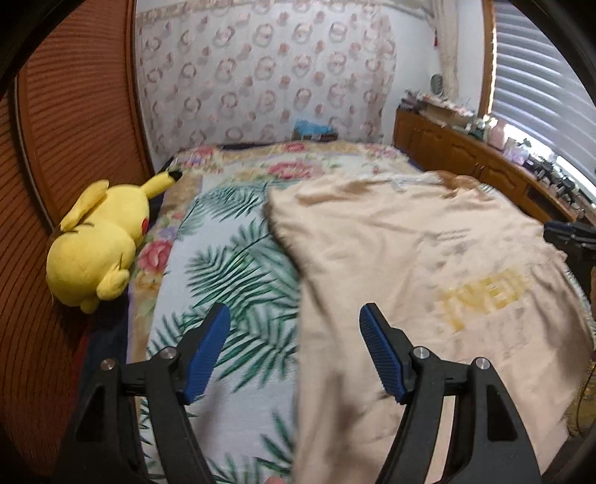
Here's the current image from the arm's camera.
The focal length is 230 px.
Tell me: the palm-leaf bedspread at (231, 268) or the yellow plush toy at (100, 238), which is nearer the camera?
The palm-leaf bedspread
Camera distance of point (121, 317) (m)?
0.387 meters
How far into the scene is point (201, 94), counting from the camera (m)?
1.473 meters
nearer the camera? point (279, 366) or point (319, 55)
Point (279, 366)
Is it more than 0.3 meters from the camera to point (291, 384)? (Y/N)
N
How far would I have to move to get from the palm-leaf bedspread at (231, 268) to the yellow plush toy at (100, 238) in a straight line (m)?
0.389 meters
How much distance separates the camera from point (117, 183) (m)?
0.682 meters
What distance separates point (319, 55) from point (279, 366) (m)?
2.146 meters
